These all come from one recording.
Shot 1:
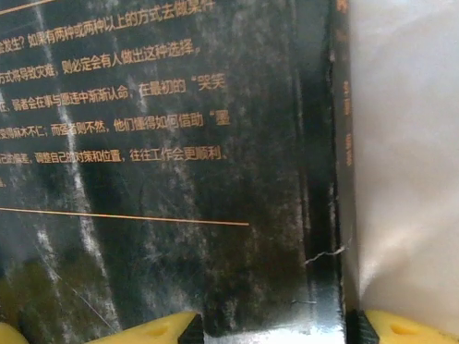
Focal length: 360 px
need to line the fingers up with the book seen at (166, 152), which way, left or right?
Hmm, left.

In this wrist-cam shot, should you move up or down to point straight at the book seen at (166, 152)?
Up, toward the book seen at (166, 152).

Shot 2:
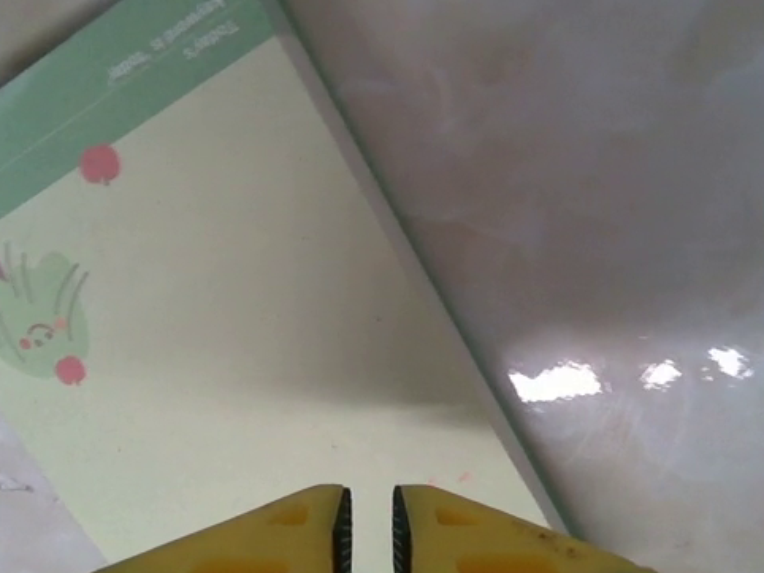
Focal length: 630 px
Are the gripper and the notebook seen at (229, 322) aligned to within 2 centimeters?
Nope.

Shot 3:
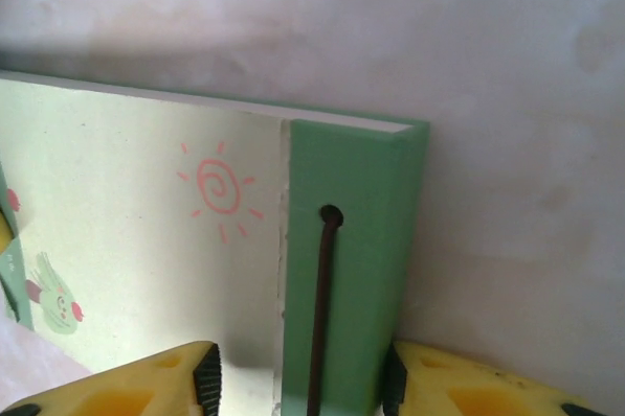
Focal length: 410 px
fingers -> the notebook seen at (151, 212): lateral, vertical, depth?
The notebook seen at (151, 212) is 3.5 centimeters to the left, 2.9 centimeters up and 1.7 centimeters forward.

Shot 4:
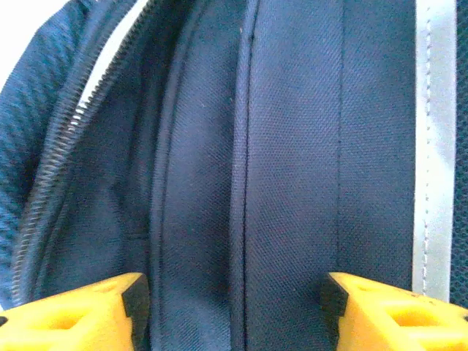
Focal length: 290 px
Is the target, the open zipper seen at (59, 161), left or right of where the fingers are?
That's left.

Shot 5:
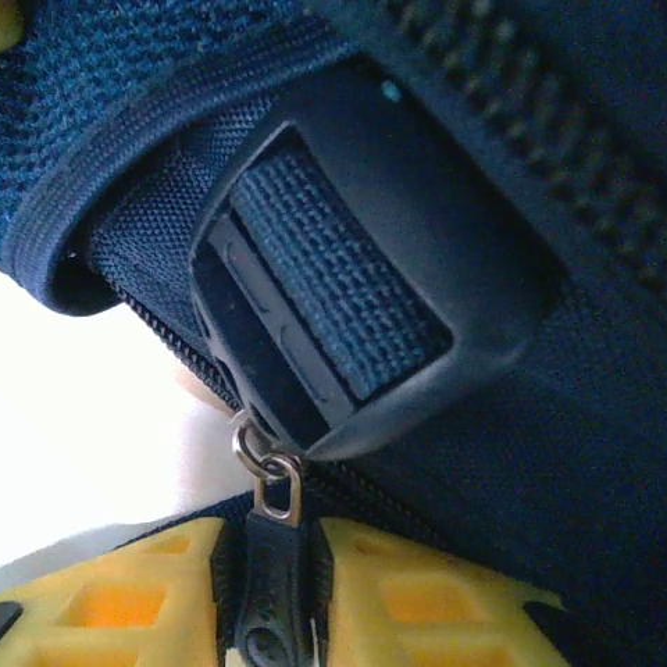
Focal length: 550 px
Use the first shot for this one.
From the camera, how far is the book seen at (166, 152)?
Depth: 9.4 centimeters.

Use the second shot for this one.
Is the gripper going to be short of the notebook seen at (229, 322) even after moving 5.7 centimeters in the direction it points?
Nope.

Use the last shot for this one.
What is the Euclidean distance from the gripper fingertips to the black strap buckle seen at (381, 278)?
5.9 centimeters, roughly.

